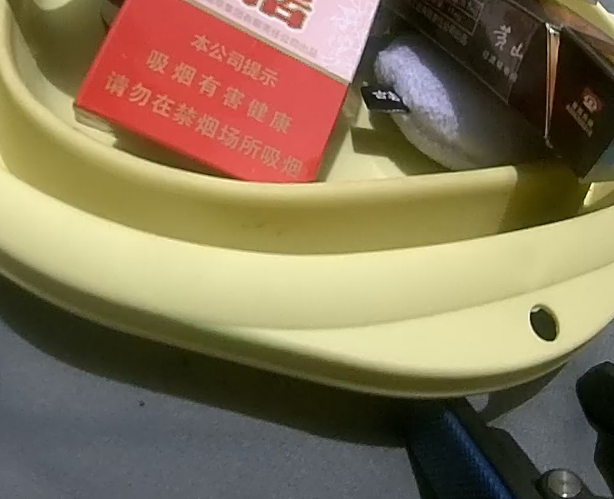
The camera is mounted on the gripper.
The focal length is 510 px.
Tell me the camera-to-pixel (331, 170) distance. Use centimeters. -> Close to 14.4 cm.
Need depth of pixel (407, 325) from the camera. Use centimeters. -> It's roughly 8.6 cm from the lens.
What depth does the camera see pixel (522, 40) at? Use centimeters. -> Roughly 10.3 cm from the viewpoint.
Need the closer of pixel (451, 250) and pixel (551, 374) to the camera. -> Pixel (451, 250), by the look of it.
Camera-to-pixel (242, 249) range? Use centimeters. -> It's roughly 10.4 cm from the lens.
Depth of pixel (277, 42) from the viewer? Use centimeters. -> I'd say 10.9 cm.
